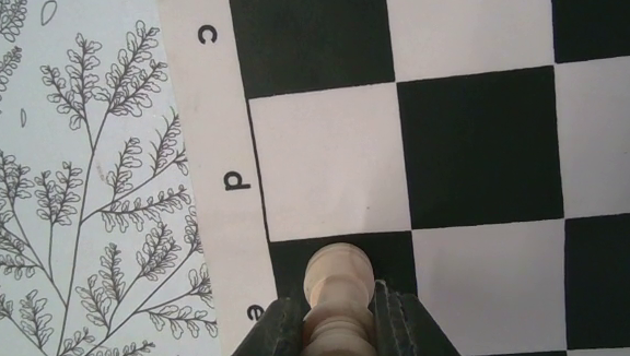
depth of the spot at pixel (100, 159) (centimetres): 12.8
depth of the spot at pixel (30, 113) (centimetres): 12.8
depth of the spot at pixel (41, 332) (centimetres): 14.4
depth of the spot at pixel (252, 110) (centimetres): 11.9
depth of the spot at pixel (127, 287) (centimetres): 13.6
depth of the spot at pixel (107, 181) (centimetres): 13.0
